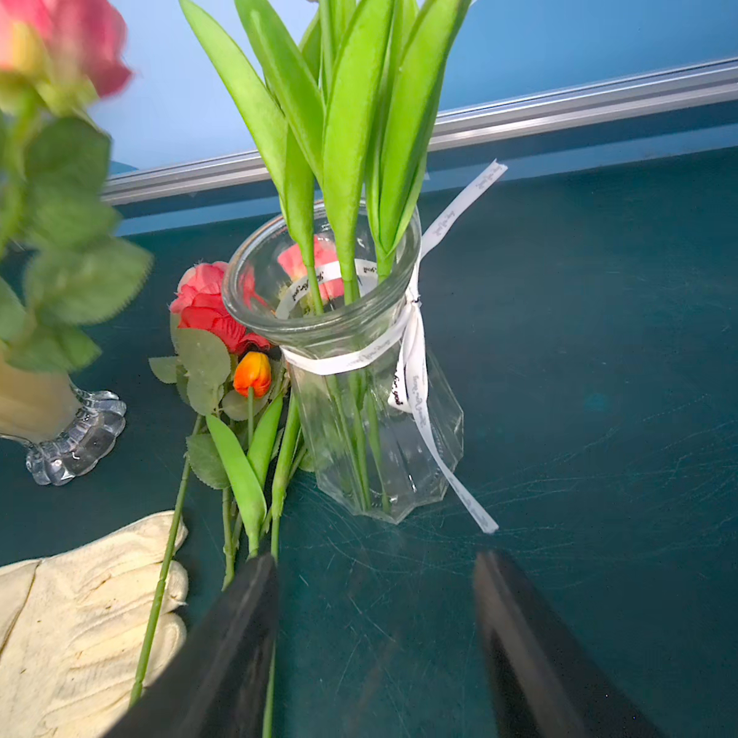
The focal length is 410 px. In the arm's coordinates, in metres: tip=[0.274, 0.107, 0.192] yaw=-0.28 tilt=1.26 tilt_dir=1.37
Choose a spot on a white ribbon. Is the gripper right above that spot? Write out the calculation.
White ribbon: pixel (406, 331)
Spot straight below the gripper: (447, 707)
Offset right in the picture ≈ 0.010 m, after correcting for the viewing angle (in raw pixels, the point is left of the landing spot)
Offset up in the picture ≈ 0.122 m
Picture right, in the arm's axes = (cos(yaw), sin(yaw)) = (cos(-0.28), sin(-0.28)) = (0.961, -0.276)
Picture up, in the arm's axes = (-sin(yaw), cos(yaw)) = (0.276, 0.961)
Move = offset right · picture right + offset up · picture up = 0.010 · (0.961, -0.276) + 0.122 · (0.276, 0.961) = (0.043, 0.114) m
Goal = tip + move = (0.274, 0.107) + (0.043, 0.114) = (0.317, 0.221) m
Distance to move = √(0.043² + 0.114²) = 0.122 m
Lined up (within 0.02 m)? 0.122 ≥ 0.02, so no
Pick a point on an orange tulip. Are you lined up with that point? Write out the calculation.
Orange tulip: pixel (254, 372)
Spot straight below the gripper: (447, 707)
Offset right in the picture ≈ -0.144 m
Offset up in the picture ≈ 0.223 m
Picture right, in the arm's axes = (cos(yaw), sin(yaw)) = (cos(-0.28), sin(-0.28)) = (0.961, -0.276)
Picture up, in the arm's axes = (-sin(yaw), cos(yaw)) = (0.276, 0.961)
Move = offset right · picture right + offset up · picture up = -0.144 · (0.961, -0.276) + 0.223 · (0.276, 0.961) = (-0.077, 0.254) m
Goal = tip + move = (0.274, 0.107) + (-0.077, 0.254) = (0.197, 0.361) m
Distance to move = √((-0.077)² + 0.254²) = 0.265 m
Lined up (within 0.02 m)? 0.265 ≥ 0.02, so no
